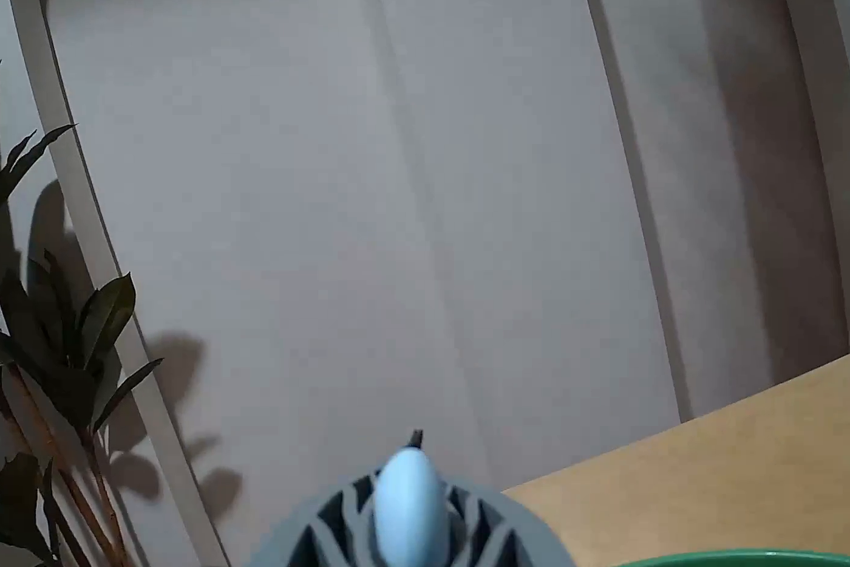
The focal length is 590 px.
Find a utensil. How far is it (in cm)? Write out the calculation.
Pixel: (410, 528)
Endpoints: (374, 526), (448, 520)
Apparent size = sqrt((448 - 374)^2 + (526 - 520)^2) = 74 px
Physical size ≈ 1.3 cm
Depth = focal length * physical size / apparent size = 590 * 1.3 / 74 = 10.4 cm
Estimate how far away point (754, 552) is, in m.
0.218
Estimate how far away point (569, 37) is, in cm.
139.7
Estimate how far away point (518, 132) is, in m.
1.405
